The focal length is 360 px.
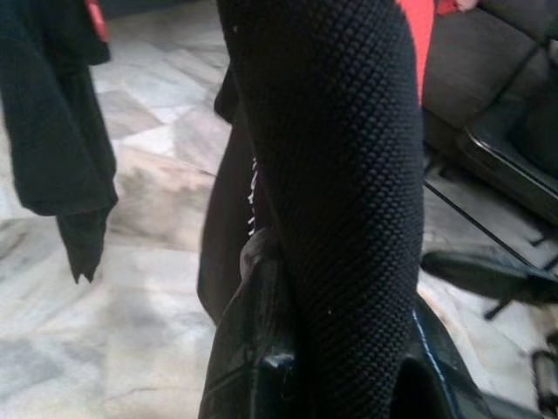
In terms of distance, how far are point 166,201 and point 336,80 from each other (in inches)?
41.13

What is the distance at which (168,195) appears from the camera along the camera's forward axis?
3.450 feet

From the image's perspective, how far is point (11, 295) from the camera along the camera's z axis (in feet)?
2.639

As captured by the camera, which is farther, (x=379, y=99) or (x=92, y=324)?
(x=92, y=324)

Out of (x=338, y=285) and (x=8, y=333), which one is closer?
(x=338, y=285)

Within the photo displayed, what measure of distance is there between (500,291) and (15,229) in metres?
1.063

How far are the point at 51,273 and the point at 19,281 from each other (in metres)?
0.067

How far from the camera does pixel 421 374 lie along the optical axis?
5.5 cm

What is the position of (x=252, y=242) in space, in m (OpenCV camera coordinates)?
(-0.007, 0.008, 0.086)

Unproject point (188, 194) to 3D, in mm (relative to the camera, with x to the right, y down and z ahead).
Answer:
(-284, -44, 1071)

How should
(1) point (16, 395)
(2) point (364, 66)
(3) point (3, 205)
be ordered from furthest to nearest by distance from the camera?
1. (3) point (3, 205)
2. (1) point (16, 395)
3. (2) point (364, 66)

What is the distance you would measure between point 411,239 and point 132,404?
2.797 ft

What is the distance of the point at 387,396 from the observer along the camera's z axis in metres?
0.055

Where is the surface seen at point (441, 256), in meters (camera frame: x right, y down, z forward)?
(0.094, 0.028, 0.208)

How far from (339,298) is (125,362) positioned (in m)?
0.863

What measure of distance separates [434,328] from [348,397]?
0.021m

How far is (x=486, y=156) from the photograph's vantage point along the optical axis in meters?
0.947

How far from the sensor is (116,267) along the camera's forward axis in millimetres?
888

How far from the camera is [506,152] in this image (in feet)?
3.073

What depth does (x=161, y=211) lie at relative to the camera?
3.311 ft

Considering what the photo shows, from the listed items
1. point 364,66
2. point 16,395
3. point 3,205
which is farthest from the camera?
point 3,205

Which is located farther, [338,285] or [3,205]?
[3,205]

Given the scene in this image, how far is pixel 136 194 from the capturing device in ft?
3.373
